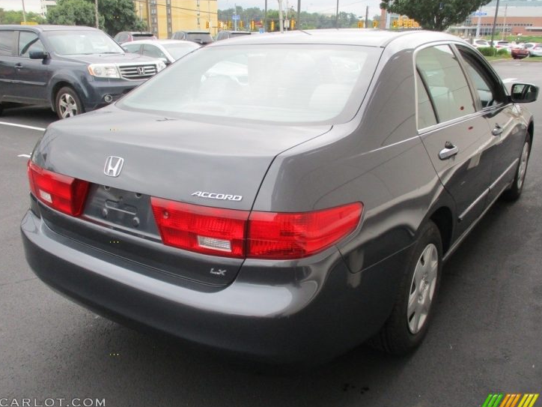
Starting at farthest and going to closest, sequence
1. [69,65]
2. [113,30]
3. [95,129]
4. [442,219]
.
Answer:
[113,30] > [69,65] > [442,219] > [95,129]

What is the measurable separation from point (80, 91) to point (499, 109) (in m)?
6.93

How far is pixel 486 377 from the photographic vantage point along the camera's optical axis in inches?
104

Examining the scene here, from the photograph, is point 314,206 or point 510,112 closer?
point 314,206

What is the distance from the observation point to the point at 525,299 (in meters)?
3.42

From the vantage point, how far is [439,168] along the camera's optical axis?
275 cm

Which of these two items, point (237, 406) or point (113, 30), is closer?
point (237, 406)

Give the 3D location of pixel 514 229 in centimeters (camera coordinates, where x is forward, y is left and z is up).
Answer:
(460, -212, -23)

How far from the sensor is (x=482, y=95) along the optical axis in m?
4.10

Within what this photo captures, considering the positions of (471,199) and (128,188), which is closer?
(128,188)

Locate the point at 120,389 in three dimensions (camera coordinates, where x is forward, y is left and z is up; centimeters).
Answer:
(253, 74, -91)

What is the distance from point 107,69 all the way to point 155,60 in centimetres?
129

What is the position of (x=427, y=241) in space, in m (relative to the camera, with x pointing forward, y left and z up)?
(2.65, -0.79, -0.19)

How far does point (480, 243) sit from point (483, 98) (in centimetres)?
116

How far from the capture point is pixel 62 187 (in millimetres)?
2400

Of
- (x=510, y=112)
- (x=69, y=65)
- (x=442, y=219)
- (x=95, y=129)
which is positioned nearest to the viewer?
(x=95, y=129)

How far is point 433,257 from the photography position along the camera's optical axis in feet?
9.37

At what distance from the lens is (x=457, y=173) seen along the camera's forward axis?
9.84 ft

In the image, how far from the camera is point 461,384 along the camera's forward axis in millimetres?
2581

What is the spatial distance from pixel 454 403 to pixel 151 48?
12829mm

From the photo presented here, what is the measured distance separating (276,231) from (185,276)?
446 mm

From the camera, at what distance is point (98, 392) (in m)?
2.51

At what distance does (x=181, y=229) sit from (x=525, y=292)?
2.57 metres
